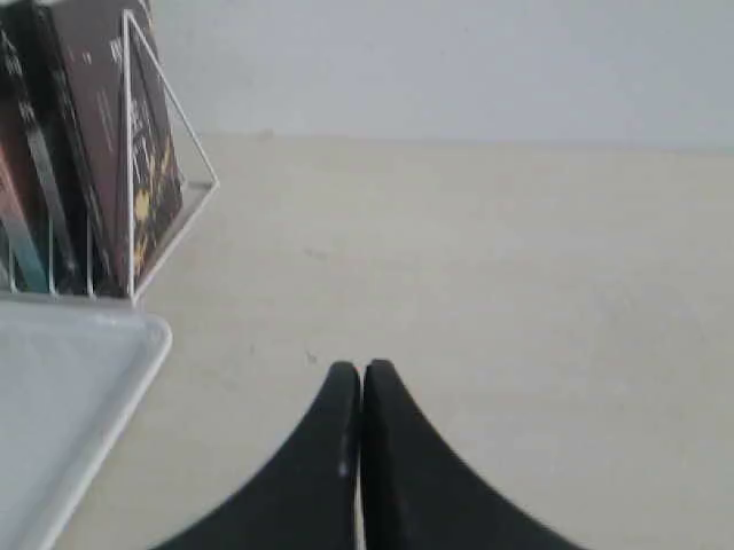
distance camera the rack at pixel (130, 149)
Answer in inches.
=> About 16.3 in.
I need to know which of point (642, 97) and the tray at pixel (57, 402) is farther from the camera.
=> Point (642, 97) is the more distant one.
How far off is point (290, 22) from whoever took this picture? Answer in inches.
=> I'd say 24.0 in.
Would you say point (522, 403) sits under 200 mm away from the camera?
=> no
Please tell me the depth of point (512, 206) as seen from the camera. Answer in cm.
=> 53.8 cm.
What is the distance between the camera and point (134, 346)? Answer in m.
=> About 0.387 m.
